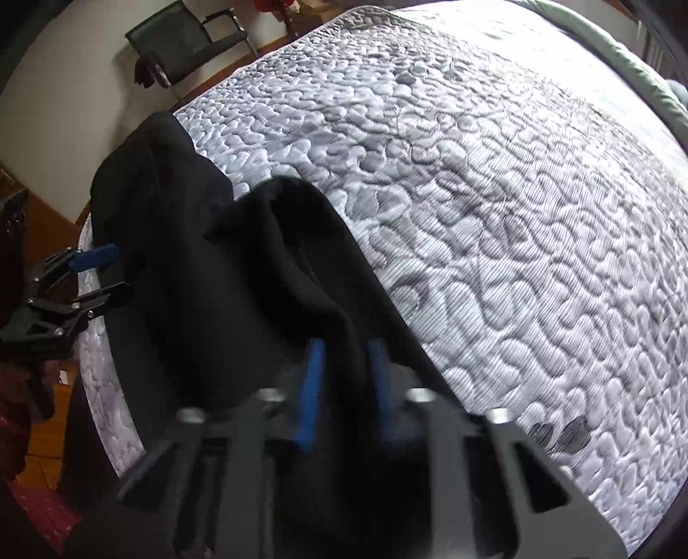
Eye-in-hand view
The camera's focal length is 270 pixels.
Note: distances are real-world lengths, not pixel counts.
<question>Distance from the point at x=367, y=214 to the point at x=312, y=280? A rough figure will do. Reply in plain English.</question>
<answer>It's about 59 mm.</answer>
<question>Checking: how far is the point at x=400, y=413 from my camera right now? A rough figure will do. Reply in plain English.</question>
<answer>Around 67 mm.</answer>
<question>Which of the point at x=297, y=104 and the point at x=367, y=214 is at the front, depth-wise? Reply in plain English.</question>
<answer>The closer one is the point at x=367, y=214.</answer>
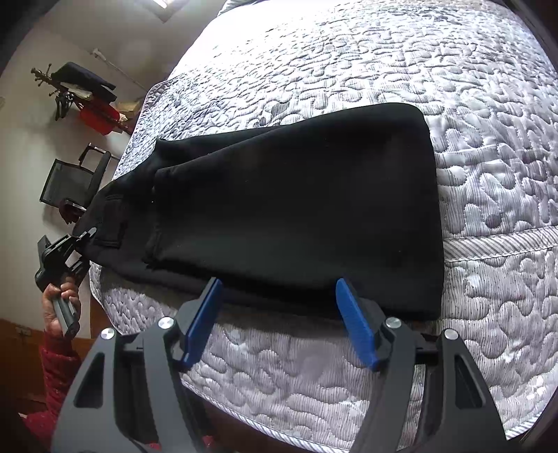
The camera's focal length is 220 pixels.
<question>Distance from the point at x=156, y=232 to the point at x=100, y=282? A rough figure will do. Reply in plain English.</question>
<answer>It's about 283 mm.</answer>
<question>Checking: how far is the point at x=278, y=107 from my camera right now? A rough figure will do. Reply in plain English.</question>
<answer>Around 216 mm.</answer>
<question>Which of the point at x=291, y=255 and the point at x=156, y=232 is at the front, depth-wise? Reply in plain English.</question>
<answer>The closer one is the point at x=291, y=255.</answer>
